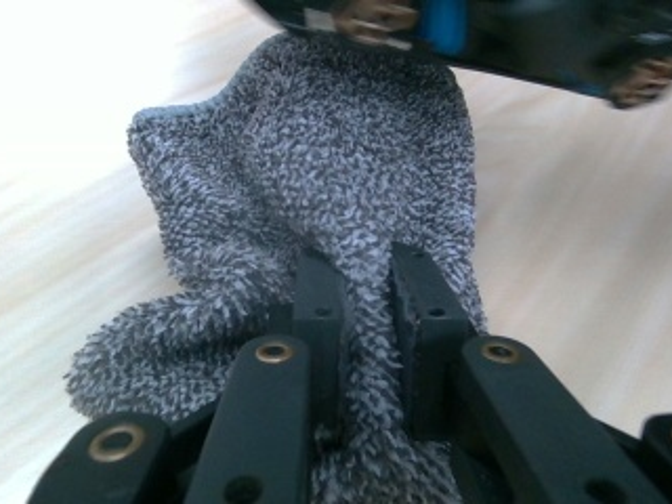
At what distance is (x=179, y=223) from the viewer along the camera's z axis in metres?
0.11

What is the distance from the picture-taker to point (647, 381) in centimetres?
18.6

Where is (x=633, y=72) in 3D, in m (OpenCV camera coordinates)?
(0.083, -0.050, 0.130)

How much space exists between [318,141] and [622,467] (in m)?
0.08

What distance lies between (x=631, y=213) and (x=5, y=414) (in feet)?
0.91

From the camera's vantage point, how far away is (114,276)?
6.59 inches

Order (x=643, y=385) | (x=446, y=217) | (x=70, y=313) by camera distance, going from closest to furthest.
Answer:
(x=446, y=217) → (x=70, y=313) → (x=643, y=385)

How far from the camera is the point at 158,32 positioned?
24.1 cm

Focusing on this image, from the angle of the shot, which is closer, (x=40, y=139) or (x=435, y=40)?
(x=435, y=40)

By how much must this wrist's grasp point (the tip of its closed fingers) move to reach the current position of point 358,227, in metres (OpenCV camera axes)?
(0.000, -0.013, -0.017)

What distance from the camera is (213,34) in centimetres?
24.8

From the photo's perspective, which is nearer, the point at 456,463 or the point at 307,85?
the point at 456,463

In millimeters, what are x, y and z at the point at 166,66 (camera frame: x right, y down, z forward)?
(-87, -95, 230)

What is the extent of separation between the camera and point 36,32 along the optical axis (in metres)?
0.23

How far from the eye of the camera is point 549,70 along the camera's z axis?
12.0 centimetres

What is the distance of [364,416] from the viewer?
7.8 cm

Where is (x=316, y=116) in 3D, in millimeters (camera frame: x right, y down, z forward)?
(-5, -33, 111)

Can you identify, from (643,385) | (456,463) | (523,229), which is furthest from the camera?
(523,229)

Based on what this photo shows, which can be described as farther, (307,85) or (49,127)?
(49,127)

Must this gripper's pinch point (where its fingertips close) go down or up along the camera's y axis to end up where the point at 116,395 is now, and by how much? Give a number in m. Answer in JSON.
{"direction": "down", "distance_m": 0.020}

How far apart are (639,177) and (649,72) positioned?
0.463 ft

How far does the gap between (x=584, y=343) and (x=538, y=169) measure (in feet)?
0.31

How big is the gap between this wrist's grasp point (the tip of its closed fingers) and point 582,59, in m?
0.08

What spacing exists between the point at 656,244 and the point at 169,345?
23.4 cm

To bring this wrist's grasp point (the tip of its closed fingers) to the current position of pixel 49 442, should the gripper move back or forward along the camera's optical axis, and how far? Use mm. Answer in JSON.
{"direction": "forward", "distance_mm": 22}

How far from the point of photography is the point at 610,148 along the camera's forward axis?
25.8 centimetres

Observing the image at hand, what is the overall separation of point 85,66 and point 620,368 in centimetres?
27.8
